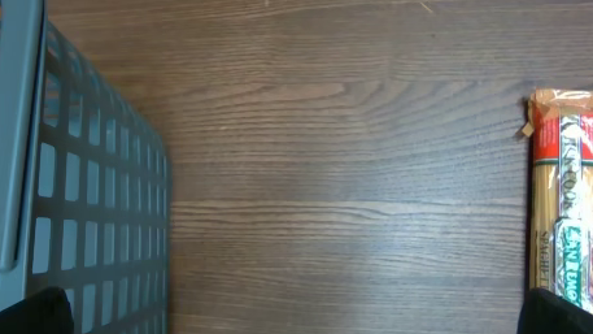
> Range to the surface at (487, 315), in cm?
The depth of the surface at (487, 315) is 39.3 centimeters.
> Range to the surface at (73, 146), in cm?
The depth of the surface at (73, 146) is 23.8 centimeters.
> Range to the surface at (558, 225), in cm?
The depth of the surface at (558, 225) is 37.4 centimeters.
> Range to the surface at (251, 38), in cm?
The depth of the surface at (251, 38) is 46.3 centimeters.
